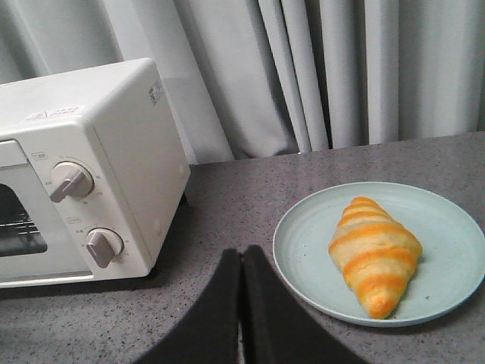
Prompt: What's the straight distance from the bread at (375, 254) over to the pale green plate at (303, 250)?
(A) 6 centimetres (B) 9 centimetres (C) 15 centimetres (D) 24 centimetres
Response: B

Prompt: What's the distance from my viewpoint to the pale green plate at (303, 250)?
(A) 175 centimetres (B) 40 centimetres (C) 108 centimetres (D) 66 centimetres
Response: B

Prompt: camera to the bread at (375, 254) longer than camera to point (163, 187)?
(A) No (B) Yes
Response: A

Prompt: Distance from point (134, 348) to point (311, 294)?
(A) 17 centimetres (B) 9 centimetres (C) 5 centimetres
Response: A

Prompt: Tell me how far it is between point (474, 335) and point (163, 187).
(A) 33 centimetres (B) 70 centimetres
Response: A

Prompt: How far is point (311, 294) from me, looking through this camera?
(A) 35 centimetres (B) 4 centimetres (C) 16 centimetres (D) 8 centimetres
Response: A

